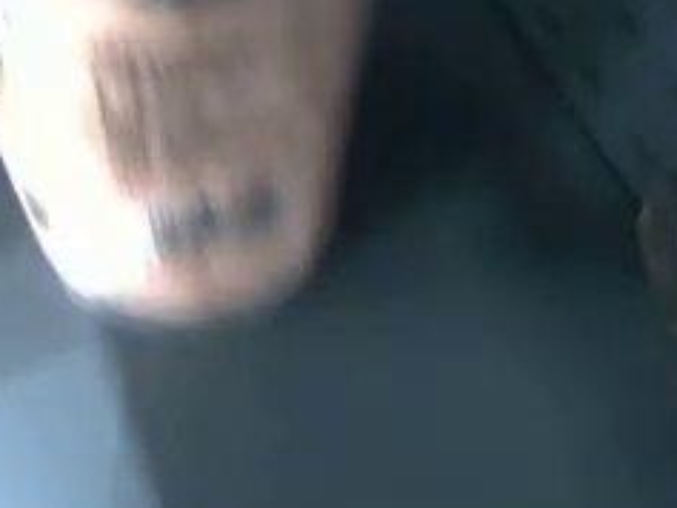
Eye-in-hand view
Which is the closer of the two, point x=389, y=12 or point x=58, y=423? point x=58, y=423
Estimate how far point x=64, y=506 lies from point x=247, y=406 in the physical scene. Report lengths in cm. approx. 4.7 centimetres
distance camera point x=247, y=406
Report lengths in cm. approx. 22.0 centimetres
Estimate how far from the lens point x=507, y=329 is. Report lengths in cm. approx. 23.9 centimetres
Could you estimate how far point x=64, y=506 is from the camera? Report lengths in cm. approx. 20.3 centimetres
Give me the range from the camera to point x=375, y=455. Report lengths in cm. approx. 22.0 centimetres
